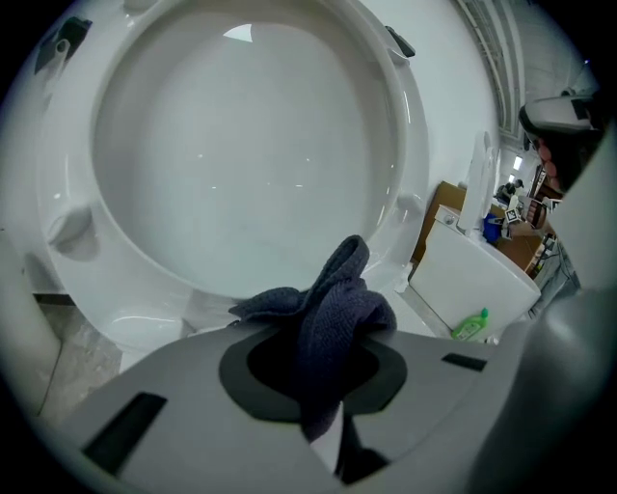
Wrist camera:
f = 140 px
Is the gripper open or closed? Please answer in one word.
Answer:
Closed
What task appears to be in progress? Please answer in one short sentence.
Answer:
A toilet seat appears to be being wiped with a cloth.
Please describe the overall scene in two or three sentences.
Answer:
A wrist-mounted or hand-held gripper holds a dark blue cloth near the raised white seat and lid of a toilet. To the right are a white cistern-like surface with a green bottle, cardboard boxes and assorted clutter. The view is a wide fisheye image with dark corners.
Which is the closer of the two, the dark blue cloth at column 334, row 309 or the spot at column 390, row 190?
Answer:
The dark blue cloth at column 334, row 309.
